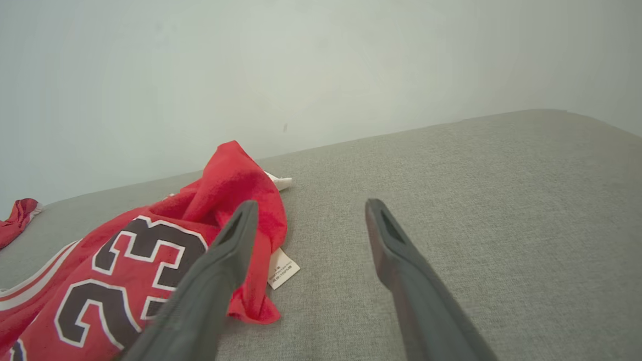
Operator: How far is the jersey at (x=134, y=257) from where the picture was taken? In inches, please. Number only.
Robot: 7.0
Operator: How far is the spot at pixel (x=123, y=248) from where the picture was taken? In inches, please. Number only.
Robot: 7.1
Operator: How far is the spot at pixel (x=222, y=73) from where the picture was taken? In inches, please. Number only.
Robot: 22.1
Operator: How far is the spot at pixel (x=574, y=93) from where the picture was taken? In inches, please. Number only.
Robot: 21.0
Operator: How far is the spot at pixel (x=231, y=166) from where the picture was taken? In inches, please. Number only.
Robot: 8.8
Operator: How far is the spot at pixel (x=479, y=287) from where the picture was taken? In inches, please. Number only.
Robot: 6.7
Operator: If you measured from the camera, would the spot at pixel (x=497, y=217) or the spot at pixel (x=257, y=298) be closer?
Robot: spot at pixel (x=257, y=298)
